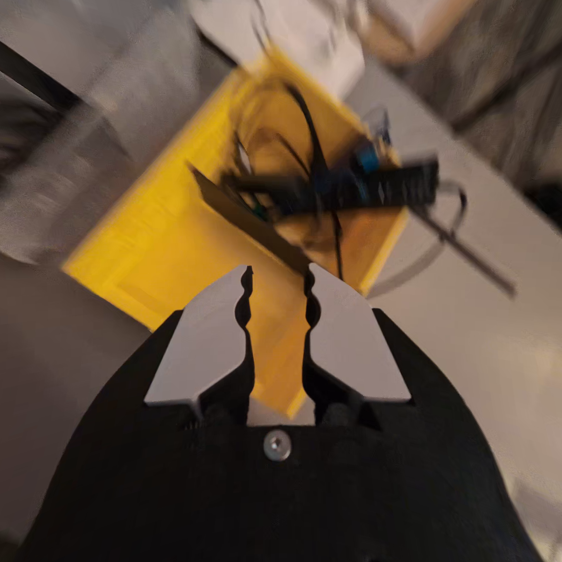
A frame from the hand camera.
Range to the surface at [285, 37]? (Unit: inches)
13 in.
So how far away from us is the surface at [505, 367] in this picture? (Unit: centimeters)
39 cm.
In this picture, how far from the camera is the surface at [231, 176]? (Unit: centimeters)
28 cm.
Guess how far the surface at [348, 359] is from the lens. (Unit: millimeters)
74 mm.
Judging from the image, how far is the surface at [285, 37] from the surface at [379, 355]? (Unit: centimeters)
46 cm.
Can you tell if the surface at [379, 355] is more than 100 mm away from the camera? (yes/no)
No.
